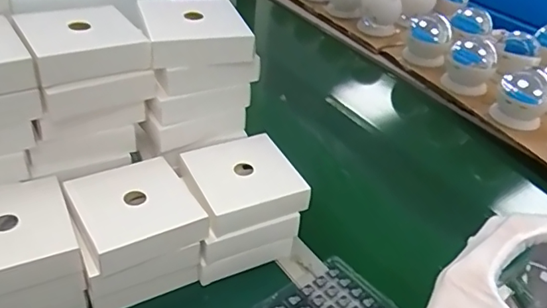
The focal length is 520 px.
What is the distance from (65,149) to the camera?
50.5 centimetres

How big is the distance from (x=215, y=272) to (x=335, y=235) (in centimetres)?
61.7

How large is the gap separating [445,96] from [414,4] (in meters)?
0.286

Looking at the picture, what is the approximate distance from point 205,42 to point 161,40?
4.2cm

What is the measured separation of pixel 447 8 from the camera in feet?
3.585

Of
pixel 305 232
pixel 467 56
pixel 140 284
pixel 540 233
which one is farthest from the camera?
pixel 305 232

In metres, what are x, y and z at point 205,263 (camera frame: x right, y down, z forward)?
(-0.066, 0.105, 0.498)

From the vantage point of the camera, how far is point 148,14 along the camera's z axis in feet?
1.836

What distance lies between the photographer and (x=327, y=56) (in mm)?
1161

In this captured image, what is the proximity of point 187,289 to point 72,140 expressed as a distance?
18.4cm

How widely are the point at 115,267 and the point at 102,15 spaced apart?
28.8cm

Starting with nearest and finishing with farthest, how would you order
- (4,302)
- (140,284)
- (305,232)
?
(4,302)
(140,284)
(305,232)

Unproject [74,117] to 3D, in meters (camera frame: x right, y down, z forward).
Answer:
(-0.188, -0.035, 0.489)

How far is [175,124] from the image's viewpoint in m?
0.540

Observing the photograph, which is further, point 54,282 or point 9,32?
point 9,32

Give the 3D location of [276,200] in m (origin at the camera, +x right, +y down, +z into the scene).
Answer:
(0.003, 0.045, 0.499)

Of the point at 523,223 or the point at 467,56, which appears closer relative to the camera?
the point at 523,223

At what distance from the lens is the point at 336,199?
1.105m

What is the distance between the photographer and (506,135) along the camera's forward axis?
77.2cm

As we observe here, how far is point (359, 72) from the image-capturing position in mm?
1106

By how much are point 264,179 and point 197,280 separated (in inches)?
4.69

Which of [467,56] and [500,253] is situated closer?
[500,253]

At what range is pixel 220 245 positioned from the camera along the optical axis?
0.495 metres
